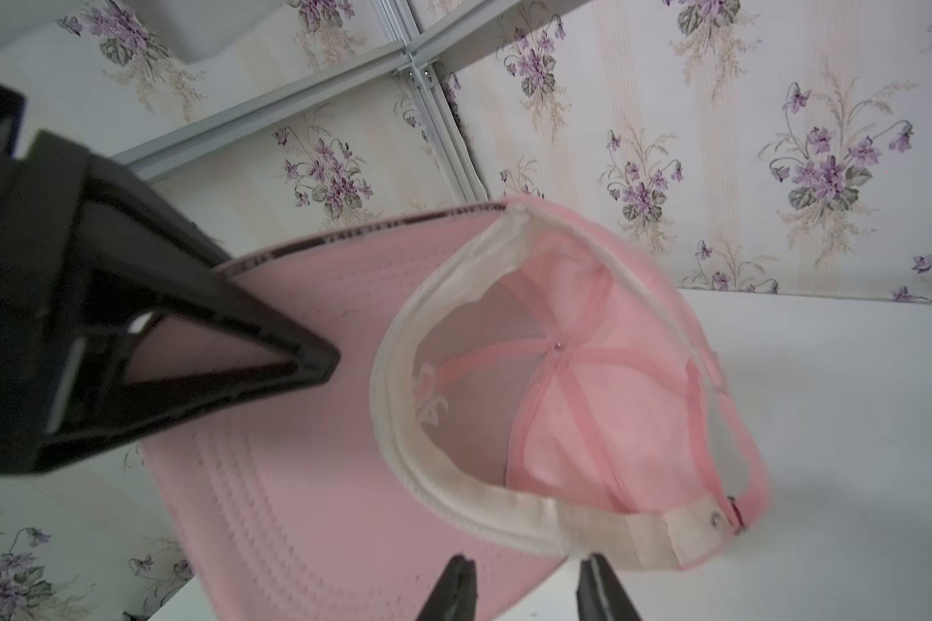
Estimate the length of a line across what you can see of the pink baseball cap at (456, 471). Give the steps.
Physical size: about 16.4 cm
Endpoints: (366, 224), (506, 606)
Size in pixels = sqrt((506 - 366)^2 + (606 - 224)^2) = 407 px
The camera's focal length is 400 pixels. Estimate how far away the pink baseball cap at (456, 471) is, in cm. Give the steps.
Depth = focal length * physical size / size in pixels = 400 * 16.4 / 407 = 16.1 cm
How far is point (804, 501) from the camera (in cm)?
29.7
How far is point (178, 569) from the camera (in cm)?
53.2
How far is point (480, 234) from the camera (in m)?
0.16
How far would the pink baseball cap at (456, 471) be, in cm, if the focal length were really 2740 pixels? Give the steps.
Depth = focal length * physical size / size in pixels = 2740 * 16.4 / 407 = 110.4 cm
